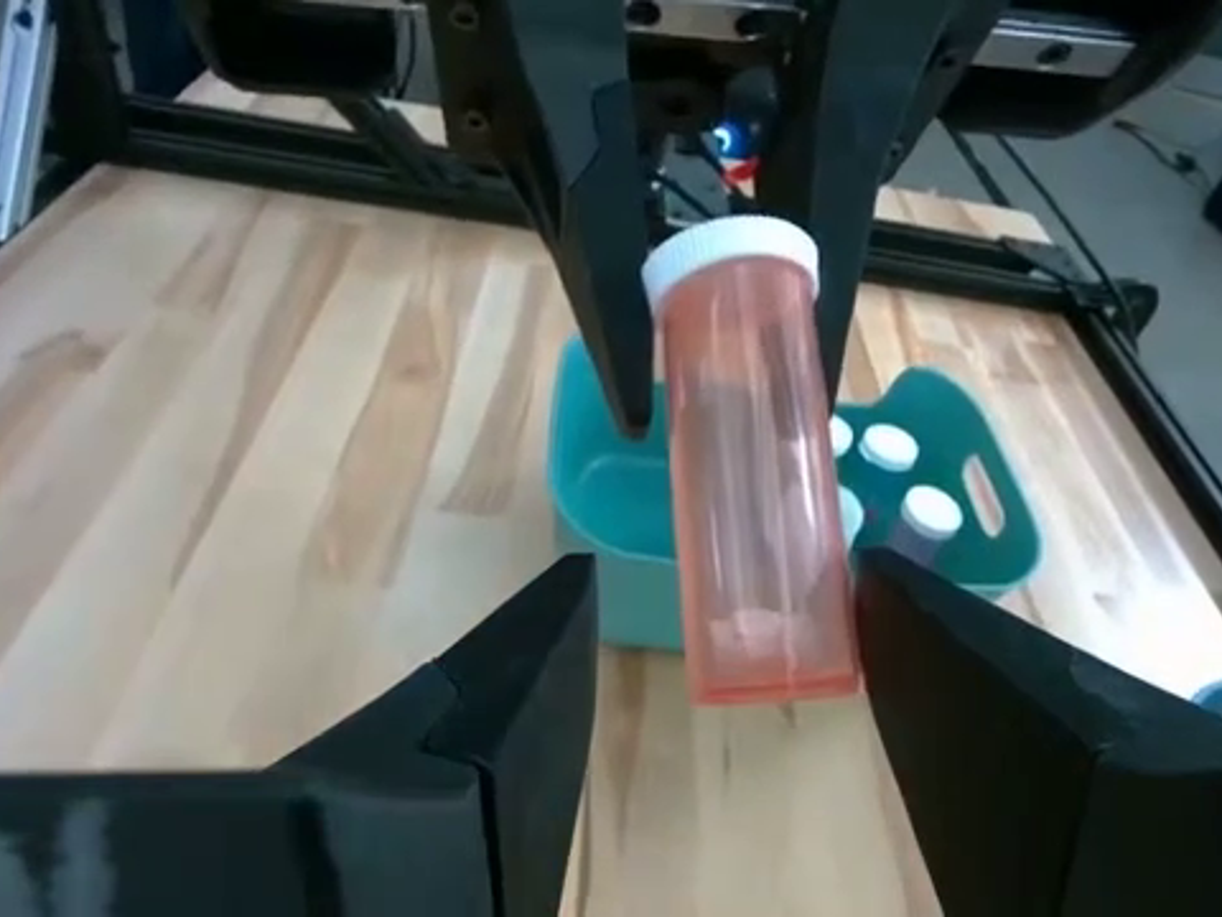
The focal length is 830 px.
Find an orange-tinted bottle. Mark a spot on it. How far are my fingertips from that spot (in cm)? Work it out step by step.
Where the fingertips would meet: pixel (745, 593), depth ~ 10.9 cm
Orange-tinted bottle: pixel (729, 278), depth ~ 11.1 cm
Ahead = object depth - fingertip depth = 11.1 - 10.9 = 0.2 cm
Right of the fingertips ~ -0.2 cm
Down from the fingertips ~ -4.2 cm
Distance = sqrt(ahead**2 + right**2 + down**2) = sqrt(0.2**2 + (-0.2)**2 + (-4.2)**2) = 4.2 cm
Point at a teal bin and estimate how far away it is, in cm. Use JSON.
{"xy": [609, 472], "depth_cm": 42.6}
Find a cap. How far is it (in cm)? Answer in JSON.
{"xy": [933, 513], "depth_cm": 35.9}
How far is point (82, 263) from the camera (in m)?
0.48
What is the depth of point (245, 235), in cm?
53.1
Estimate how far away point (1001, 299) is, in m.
0.63
